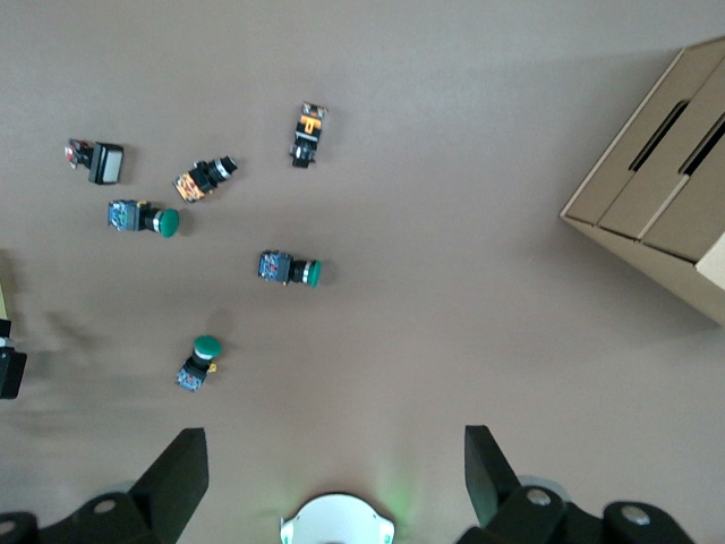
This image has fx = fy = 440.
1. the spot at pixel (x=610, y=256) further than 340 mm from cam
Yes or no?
Yes
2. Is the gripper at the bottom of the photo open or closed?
The gripper is open.
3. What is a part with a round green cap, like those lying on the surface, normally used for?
Pressing to switch a circuit
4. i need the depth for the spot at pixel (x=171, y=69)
~530 mm
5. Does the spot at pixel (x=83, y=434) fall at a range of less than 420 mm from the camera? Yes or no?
No
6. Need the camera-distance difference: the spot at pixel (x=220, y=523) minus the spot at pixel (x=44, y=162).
~172 mm
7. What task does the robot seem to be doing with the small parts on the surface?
Picking up or sorting small parts
